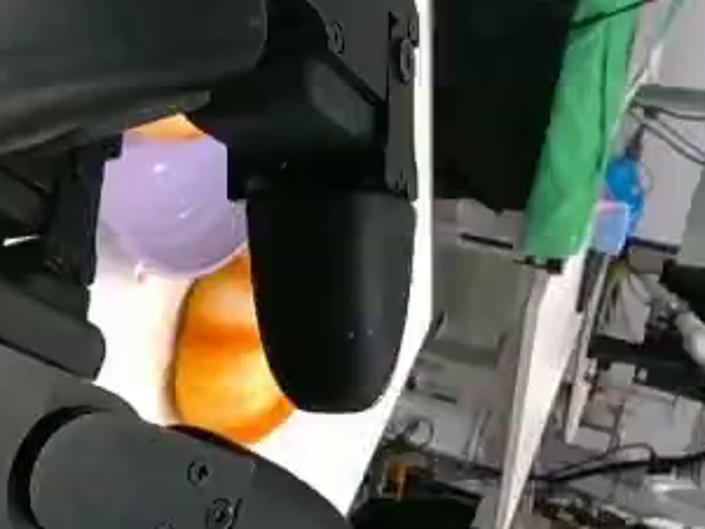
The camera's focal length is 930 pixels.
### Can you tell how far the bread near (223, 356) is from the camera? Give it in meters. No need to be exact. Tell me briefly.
Somewhere near 0.4 m.

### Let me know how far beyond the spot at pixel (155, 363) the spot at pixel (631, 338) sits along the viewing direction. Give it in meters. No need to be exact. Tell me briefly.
I'd say 2.3 m.

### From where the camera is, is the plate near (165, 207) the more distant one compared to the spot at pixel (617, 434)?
no

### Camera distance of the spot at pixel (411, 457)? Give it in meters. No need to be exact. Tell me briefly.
2.6 m.

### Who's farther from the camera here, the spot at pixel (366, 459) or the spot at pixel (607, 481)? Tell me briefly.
The spot at pixel (607, 481).

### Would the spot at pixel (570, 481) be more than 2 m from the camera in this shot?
yes

